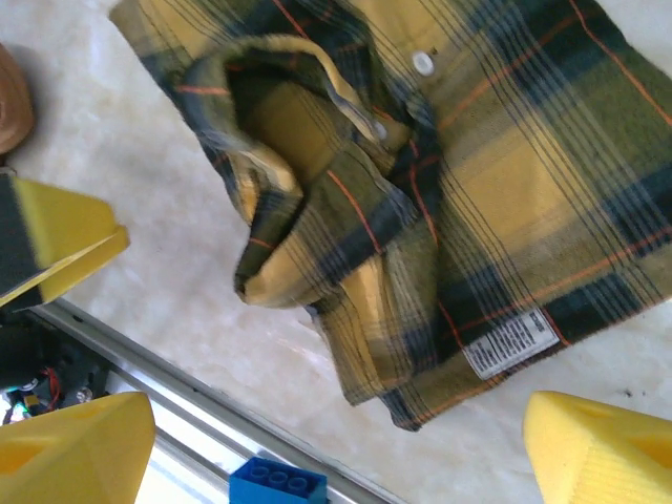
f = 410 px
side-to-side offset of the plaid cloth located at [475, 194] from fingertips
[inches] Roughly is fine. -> 3 in to the right
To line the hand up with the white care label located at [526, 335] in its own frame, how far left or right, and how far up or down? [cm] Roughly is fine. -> 10 cm to the right, 6 cm down
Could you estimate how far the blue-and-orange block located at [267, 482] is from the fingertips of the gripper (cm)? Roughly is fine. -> 24 cm
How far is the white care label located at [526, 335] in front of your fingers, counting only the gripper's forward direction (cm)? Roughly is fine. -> 11 cm
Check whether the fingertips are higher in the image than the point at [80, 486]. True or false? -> True
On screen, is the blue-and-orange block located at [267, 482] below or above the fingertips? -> Below
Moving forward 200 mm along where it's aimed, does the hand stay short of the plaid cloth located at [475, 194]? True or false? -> False
